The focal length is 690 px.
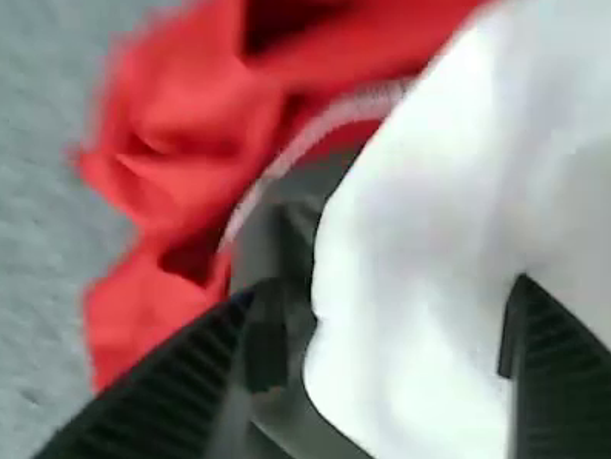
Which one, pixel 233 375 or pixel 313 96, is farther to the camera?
pixel 313 96

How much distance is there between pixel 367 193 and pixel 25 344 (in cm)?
17.6

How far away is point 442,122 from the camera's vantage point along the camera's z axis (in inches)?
6.20

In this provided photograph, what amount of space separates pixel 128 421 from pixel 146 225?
0.481 ft

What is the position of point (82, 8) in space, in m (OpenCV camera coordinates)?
(-0.090, -0.089, 0.279)

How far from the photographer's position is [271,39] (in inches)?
8.05

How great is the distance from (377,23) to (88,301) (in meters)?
0.136

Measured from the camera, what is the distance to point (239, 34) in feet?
0.605

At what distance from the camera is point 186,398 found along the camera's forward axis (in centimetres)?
10.2

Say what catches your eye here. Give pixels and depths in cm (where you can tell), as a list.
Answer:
- crumpled red shirt [345, 39]: 20.0 cm
- white shirt [576, 162]

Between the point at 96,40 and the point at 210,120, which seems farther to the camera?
the point at 96,40

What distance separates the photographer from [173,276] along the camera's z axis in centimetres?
20.2

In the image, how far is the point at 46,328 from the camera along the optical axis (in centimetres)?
27.8

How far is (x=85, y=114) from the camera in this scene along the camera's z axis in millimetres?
277

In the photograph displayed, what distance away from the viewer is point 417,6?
0.213 m

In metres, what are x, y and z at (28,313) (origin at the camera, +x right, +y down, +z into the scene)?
(-0.108, 0.032, 0.279)

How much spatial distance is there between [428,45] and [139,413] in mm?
144
